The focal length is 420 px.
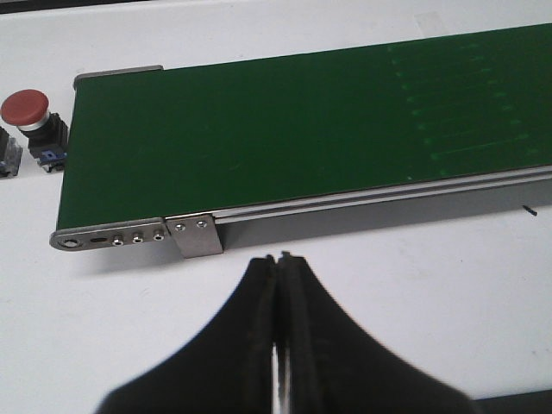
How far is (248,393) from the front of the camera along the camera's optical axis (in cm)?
6.1

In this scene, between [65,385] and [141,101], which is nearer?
[65,385]

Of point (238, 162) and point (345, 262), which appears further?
point (345, 262)

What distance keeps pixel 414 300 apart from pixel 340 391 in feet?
0.996

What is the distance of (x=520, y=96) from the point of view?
0.356 meters

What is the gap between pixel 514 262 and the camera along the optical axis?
1.165ft

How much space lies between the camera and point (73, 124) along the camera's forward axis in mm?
353

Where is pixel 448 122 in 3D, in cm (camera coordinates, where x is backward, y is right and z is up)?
(-34.2, 13.8, 5.2)

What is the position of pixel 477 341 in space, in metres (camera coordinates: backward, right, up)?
(-0.323, 0.152, -0.117)

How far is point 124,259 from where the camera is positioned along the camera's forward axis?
0.364 m

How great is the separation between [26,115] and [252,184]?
0.201 meters

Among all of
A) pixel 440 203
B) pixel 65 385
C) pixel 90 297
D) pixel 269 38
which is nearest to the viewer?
pixel 65 385

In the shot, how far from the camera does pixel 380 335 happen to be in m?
0.328

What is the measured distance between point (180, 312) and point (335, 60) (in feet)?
0.835

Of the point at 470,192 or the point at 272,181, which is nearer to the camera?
the point at 272,181

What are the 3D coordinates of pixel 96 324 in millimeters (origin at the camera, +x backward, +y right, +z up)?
(-336, -142, -108)

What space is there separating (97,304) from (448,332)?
27.8 cm

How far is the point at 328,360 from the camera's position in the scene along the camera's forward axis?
0.227 ft

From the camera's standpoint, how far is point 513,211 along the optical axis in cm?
37.9

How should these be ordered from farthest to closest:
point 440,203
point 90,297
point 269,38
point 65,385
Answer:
point 269,38, point 440,203, point 90,297, point 65,385

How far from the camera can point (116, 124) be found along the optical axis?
35.1cm

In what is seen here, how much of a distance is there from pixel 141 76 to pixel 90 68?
14.3 centimetres

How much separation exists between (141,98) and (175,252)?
13.6cm
